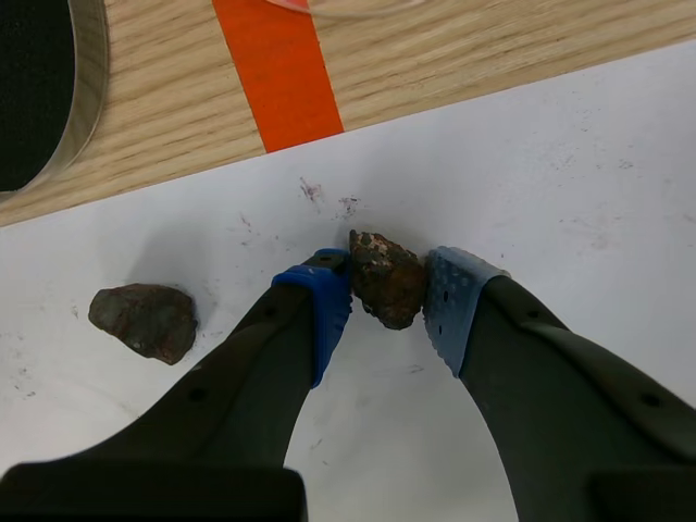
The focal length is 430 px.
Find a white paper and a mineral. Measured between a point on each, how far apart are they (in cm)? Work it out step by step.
White paper: at (566, 163), depth ~ 10.3 cm
Mineral: at (383, 277), depth ~ 10.7 cm
Gap across the image ~ 5.2 cm
Depth gap = 10.7 - 10.3 = 0.4 cm
Total distance = sqrt(gap across the image**2 + depth gap**2) = sqrt(5.2**2 + 0.4**2) = 5.2 cm
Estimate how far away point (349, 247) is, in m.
0.111
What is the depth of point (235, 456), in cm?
7.6
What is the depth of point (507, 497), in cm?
15.3
